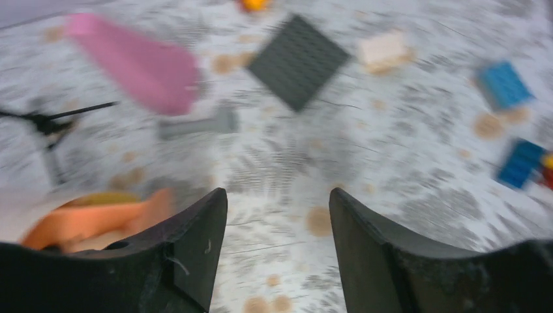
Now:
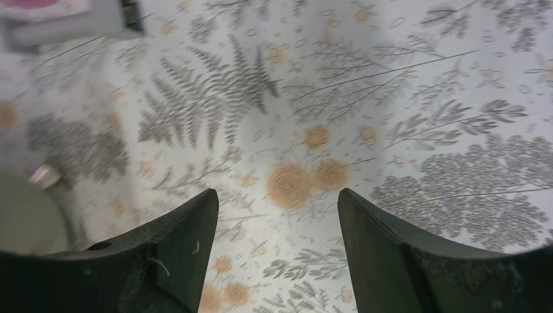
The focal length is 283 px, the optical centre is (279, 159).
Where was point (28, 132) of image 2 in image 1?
[148, 187]
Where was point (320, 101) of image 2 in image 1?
[339, 169]
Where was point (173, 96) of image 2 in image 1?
[250, 166]
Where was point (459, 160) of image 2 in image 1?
[422, 203]
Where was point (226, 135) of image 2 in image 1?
[282, 189]
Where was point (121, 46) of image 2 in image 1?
[221, 137]
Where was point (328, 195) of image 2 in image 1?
hidden
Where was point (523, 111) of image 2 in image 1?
[452, 174]
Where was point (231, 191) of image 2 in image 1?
[282, 225]
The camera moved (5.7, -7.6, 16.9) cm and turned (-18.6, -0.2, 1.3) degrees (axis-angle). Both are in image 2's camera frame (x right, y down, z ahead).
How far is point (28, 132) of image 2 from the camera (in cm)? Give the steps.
Match in image 1: (148, 187)
Lens distortion: small
With the camera's turn undone = (148, 187) rotated by (18.6, 0.2, -1.3) degrees = (146, 97)
Parallax in x = 146 − 28 = 118 px
Pixels from centre = 146 − 279 = -133 px
Depth = (focal length × move right − pixels from centre × move ahead) / parallax = (283 × 5.7 − (-133) × 16.9) / 118 = (1613.1 − (-2247.7)) / 118 = 3860.8 / 118 = 32.7 cm
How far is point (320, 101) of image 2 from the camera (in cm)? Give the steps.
Match in image 1: (339, 169)
Lens distortion: small
With the camera's turn undone = (339, 169) rotated by (18.6, 0.2, -1.3) degrees = (342, 73)
Parallax in y = 73 − 101 = -28 px
Pixels from centre = 73 − 159 = -86 px
Depth = (focal length × move down − pixels from centre × move ahead) / parallax = (283 × (-7.6) − (-86) × 16.9) / (-28) = (-2150.8 − (-1453.4)) / (-28) = -697.4 / (-28) = 24.9 cm
